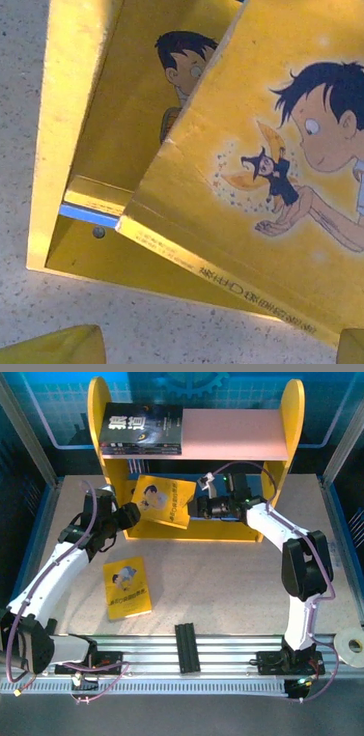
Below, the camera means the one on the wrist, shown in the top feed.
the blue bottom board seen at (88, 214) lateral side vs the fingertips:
left
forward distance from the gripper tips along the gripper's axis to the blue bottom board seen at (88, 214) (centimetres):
9
